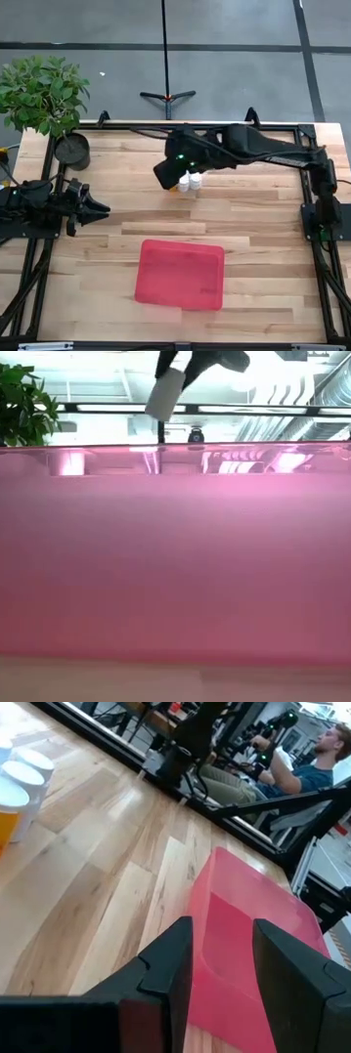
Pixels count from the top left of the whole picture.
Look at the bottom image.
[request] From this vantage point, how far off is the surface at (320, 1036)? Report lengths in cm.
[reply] 5.9
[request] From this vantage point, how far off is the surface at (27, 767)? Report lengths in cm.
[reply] 31.8
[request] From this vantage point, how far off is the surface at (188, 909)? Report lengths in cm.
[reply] 41.5
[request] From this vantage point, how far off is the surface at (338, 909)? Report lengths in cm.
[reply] 88.4
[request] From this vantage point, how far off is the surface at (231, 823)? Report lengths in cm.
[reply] 77.7
